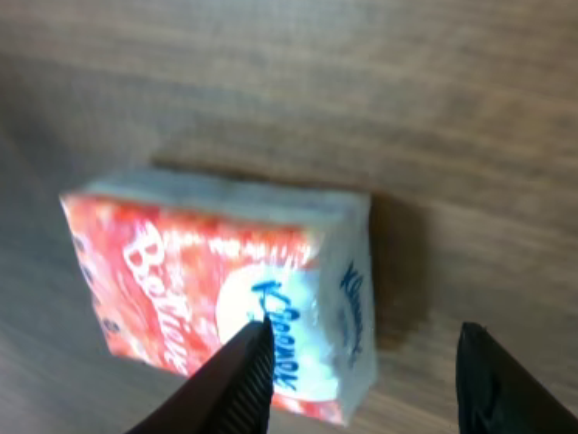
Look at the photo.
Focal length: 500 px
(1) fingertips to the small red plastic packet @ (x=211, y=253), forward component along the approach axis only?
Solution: 1.5 cm
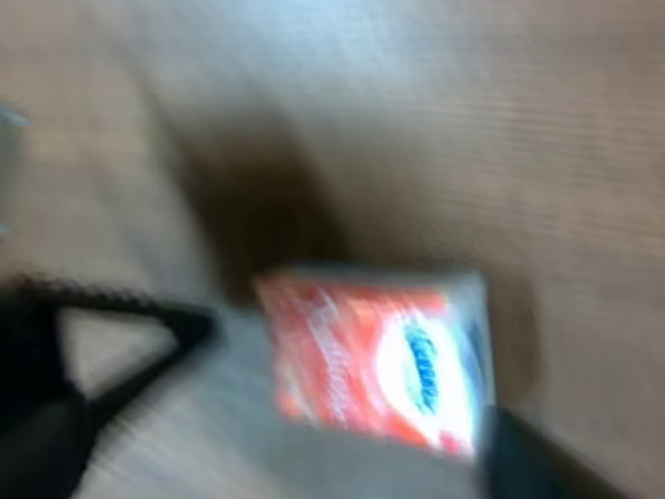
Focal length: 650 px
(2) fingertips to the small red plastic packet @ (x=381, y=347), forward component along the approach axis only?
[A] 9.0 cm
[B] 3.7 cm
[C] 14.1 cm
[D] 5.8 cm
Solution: [A]
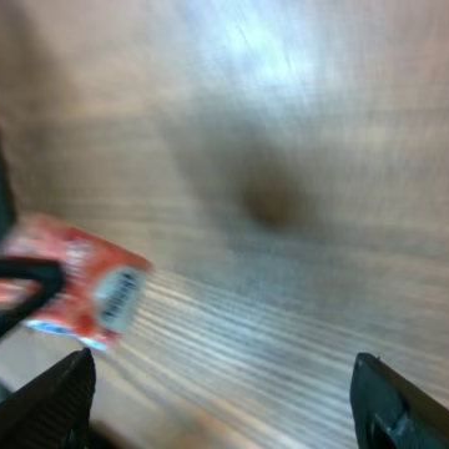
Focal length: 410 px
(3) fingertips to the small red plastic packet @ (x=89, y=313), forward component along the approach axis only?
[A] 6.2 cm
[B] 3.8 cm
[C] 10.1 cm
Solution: [C]
